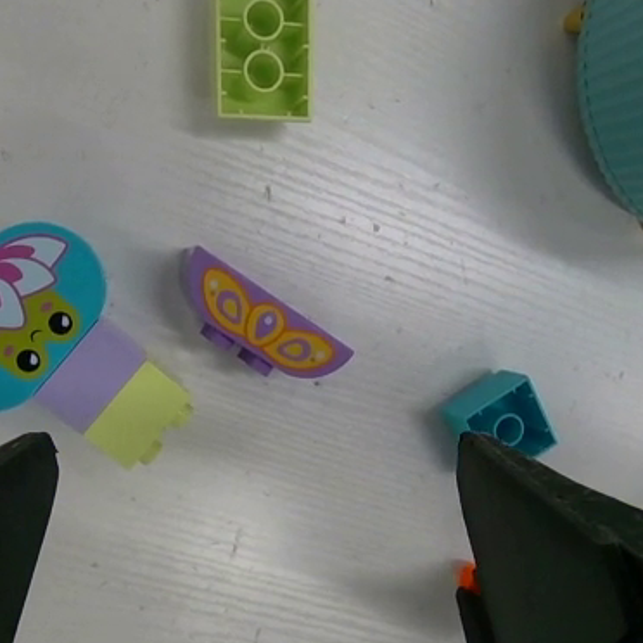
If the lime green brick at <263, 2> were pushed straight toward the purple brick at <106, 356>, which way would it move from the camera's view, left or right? left
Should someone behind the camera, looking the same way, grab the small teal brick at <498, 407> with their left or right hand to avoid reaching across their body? right
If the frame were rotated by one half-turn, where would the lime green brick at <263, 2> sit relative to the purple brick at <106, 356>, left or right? left
